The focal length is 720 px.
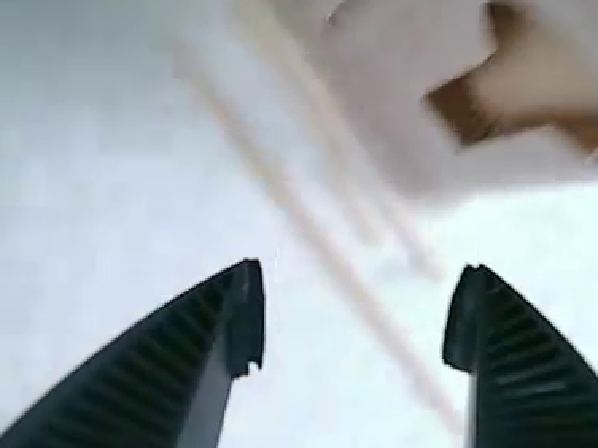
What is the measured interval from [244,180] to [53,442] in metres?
0.184

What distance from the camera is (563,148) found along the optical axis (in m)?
0.190

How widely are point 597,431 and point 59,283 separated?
0.198 meters

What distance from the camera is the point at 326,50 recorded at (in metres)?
0.271

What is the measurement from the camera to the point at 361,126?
11.01 inches

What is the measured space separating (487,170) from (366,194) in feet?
0.184

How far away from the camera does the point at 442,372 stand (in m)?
0.284

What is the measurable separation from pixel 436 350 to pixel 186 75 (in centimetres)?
14.3

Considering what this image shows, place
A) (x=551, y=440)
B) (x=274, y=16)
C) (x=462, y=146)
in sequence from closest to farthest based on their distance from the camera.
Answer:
1. (x=551, y=440)
2. (x=462, y=146)
3. (x=274, y=16)

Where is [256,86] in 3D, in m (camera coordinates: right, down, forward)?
(-0.016, -0.052, 0.270)

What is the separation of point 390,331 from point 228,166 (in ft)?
0.292

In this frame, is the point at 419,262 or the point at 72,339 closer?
the point at 72,339

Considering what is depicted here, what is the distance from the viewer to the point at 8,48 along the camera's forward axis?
0.248m

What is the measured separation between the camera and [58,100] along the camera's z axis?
251 mm

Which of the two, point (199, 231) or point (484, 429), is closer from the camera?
point (484, 429)

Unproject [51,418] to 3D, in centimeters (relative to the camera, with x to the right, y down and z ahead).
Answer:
(-3.1, 2.4, 9.2)

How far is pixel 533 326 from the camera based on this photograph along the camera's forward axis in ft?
0.366

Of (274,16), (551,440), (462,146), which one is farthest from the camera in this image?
(274,16)

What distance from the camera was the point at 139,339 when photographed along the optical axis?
10.8cm

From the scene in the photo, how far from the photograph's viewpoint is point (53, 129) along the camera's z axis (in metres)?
0.250

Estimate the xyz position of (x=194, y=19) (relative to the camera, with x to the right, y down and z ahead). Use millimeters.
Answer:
(-39, -77, 266)

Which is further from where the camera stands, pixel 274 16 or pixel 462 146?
pixel 274 16

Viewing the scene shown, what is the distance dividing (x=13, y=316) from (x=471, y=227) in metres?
0.174
